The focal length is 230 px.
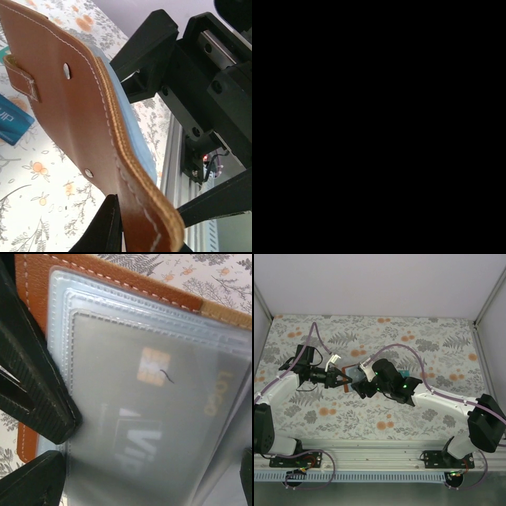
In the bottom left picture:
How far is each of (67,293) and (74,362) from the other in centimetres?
2.0

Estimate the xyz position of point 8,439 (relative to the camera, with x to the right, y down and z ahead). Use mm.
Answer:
(-153, 79, 312)

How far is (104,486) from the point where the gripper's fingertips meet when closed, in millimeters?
24

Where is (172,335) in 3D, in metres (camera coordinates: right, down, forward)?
(0.013, -0.012, 0.060)

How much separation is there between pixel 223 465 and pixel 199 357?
5.6 centimetres

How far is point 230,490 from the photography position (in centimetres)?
10.2

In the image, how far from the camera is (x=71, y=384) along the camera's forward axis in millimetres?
78

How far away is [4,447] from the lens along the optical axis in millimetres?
308

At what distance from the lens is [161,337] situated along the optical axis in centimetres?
6.1

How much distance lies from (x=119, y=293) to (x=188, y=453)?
0.06 m

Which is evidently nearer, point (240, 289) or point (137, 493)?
point (137, 493)

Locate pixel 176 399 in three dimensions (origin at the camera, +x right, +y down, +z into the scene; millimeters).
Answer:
(16, 6, 68)

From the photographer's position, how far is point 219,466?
91mm

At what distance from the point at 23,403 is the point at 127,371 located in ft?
0.14

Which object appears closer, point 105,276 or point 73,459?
point 105,276

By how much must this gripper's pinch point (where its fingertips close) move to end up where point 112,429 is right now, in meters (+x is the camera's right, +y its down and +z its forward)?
(-0.017, -0.017, -0.015)

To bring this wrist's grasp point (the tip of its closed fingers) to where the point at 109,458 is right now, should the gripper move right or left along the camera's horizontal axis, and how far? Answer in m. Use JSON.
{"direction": "left", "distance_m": 0.018}

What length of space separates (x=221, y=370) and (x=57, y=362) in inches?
2.06

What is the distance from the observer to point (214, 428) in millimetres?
69

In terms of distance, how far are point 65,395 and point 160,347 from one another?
0.04 meters

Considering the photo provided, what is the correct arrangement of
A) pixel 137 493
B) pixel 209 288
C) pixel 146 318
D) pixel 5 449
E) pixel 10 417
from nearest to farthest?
1. pixel 146 318
2. pixel 137 493
3. pixel 5 449
4. pixel 10 417
5. pixel 209 288

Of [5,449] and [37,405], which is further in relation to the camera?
[5,449]

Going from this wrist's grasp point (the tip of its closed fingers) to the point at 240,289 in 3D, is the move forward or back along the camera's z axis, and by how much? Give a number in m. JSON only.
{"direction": "forward", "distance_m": 0.244}

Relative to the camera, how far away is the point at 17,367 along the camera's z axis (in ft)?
0.25

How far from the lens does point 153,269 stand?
40.8 cm

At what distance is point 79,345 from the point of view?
71 mm

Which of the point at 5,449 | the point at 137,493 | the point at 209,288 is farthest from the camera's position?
the point at 209,288
